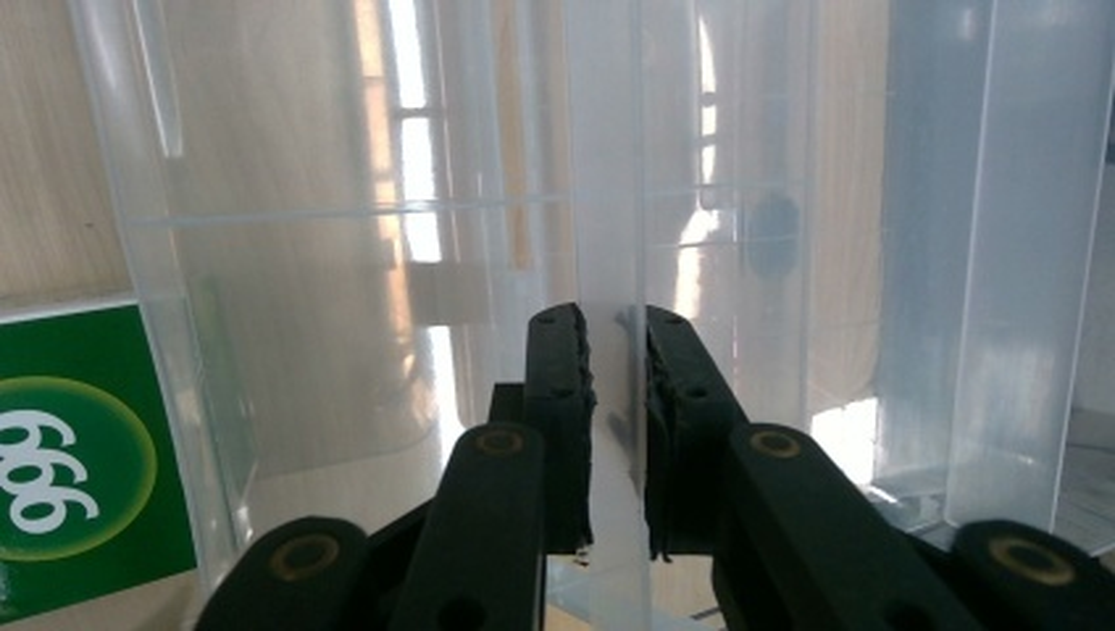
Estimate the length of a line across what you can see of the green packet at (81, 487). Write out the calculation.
Actual span ≈ 8.3 cm
Edges: (55, 317), (98, 595)
Span in the image = √((98 − 55)² + (595 − 317)²) = 281 px
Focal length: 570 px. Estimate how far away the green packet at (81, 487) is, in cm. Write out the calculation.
Depth = focal length × actual span / span in the image = 570 × 8.3 / 281 = 16.8 cm
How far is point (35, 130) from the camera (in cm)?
20.7
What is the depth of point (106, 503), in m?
0.16
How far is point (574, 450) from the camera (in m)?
0.08
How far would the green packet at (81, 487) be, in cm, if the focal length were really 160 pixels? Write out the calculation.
Depth = focal length × actual span / span in the image = 160 × 8.3 / 281 = 4.7 cm
